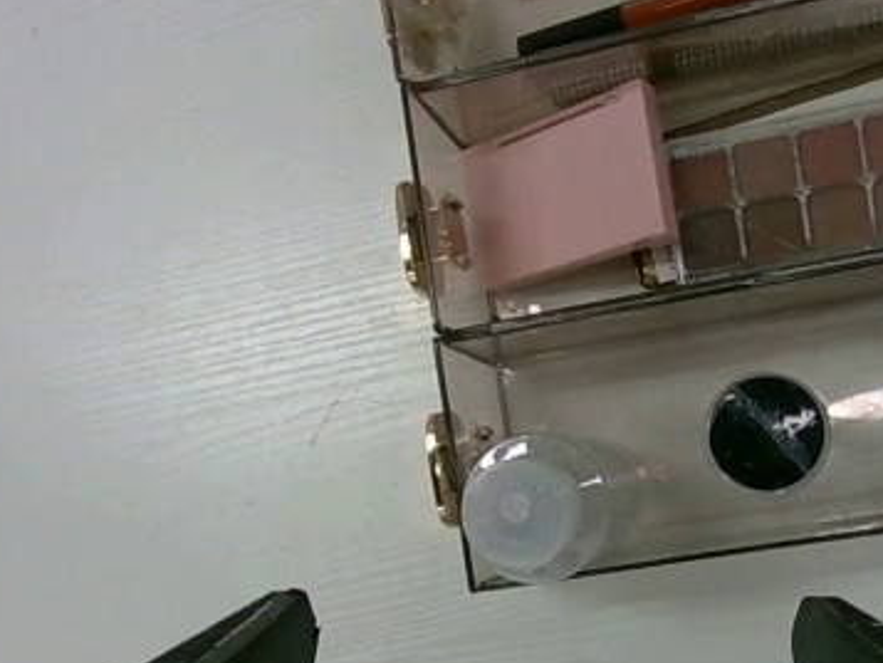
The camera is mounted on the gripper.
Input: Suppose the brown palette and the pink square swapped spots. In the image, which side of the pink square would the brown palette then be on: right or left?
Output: left
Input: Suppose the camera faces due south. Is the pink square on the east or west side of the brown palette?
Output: east
